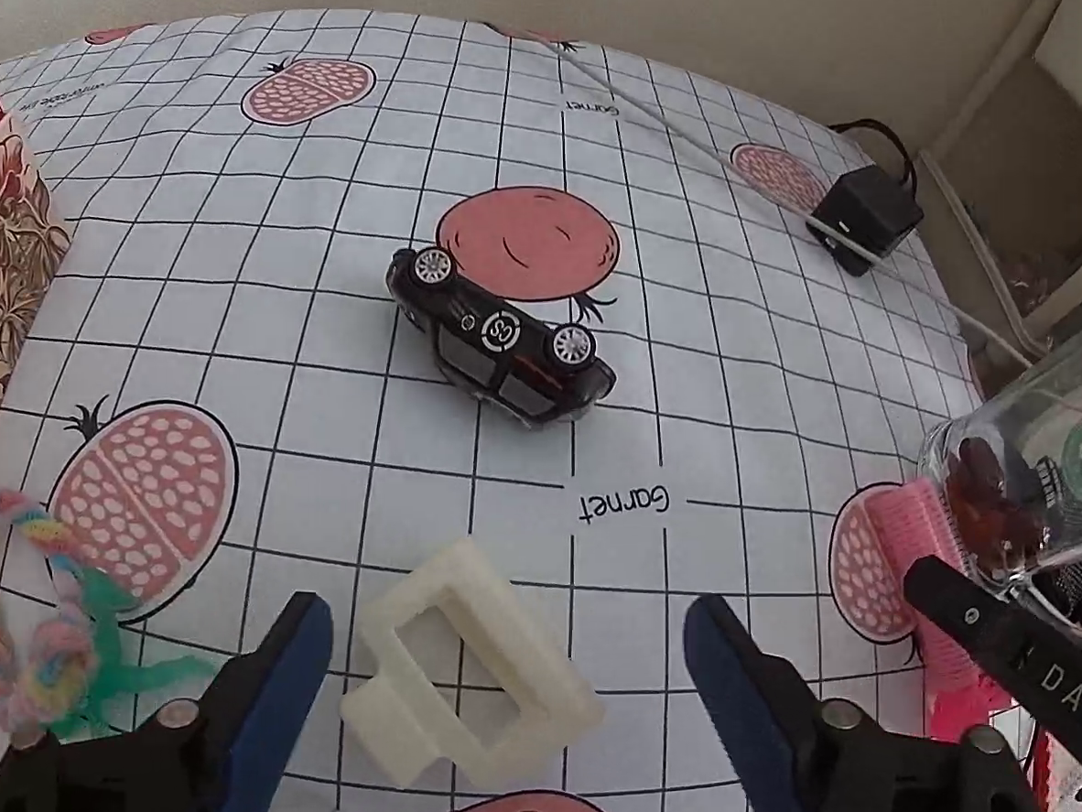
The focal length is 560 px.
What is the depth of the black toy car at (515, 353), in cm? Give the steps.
Real span ≈ 6.8 cm
Endpoints: (385, 281), (597, 399)
Apparent span = √((597 − 385)² + (399 − 281)²) = 243 px
Depth = focal length × real span / apparent span = 560 × 6.8 / 243 = 15.7 cm
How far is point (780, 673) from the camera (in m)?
0.079
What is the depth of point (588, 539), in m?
0.158
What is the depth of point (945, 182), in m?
0.318
